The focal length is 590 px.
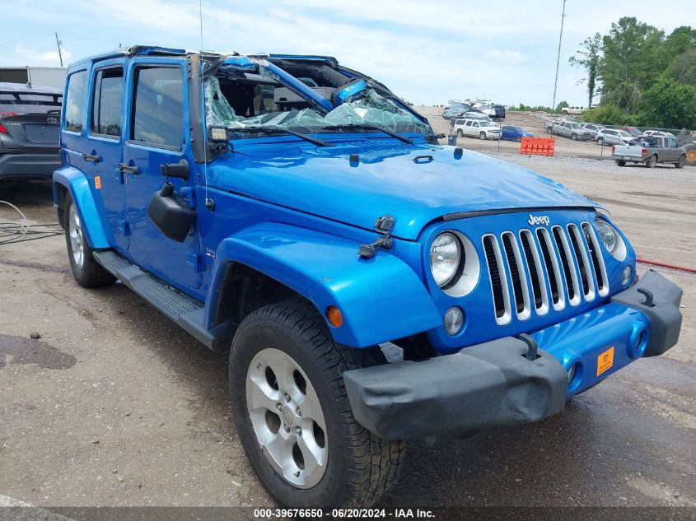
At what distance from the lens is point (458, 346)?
231cm

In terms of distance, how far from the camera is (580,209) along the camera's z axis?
2.95 metres

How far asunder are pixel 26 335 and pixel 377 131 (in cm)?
303

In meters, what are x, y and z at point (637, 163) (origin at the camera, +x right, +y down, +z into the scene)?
(13.33, -4.47, 27.08)

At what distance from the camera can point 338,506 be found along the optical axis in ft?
7.38

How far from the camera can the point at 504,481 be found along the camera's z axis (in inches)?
112

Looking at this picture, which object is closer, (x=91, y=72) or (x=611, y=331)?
(x=611, y=331)

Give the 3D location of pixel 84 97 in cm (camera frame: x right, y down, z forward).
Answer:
(-223, -138, 498)

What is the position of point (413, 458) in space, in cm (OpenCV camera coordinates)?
(33, 101, 301)

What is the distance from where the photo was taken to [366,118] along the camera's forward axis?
391 cm

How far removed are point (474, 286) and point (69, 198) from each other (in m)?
4.33

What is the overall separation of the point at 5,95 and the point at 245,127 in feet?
24.9

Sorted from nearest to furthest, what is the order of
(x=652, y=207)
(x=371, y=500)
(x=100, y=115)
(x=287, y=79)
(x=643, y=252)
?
(x=371, y=500)
(x=287, y=79)
(x=100, y=115)
(x=643, y=252)
(x=652, y=207)

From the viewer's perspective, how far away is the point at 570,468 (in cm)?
298

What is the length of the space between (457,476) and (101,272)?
377 centimetres

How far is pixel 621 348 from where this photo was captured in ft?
8.49

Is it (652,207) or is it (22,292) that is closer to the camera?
(22,292)

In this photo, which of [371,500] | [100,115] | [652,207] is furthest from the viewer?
[652,207]

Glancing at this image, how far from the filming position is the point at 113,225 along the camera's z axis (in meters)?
4.57

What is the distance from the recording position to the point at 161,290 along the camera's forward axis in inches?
151

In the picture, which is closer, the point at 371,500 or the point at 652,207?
the point at 371,500

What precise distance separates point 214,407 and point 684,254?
22.0ft

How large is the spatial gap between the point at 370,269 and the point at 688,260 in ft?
21.7
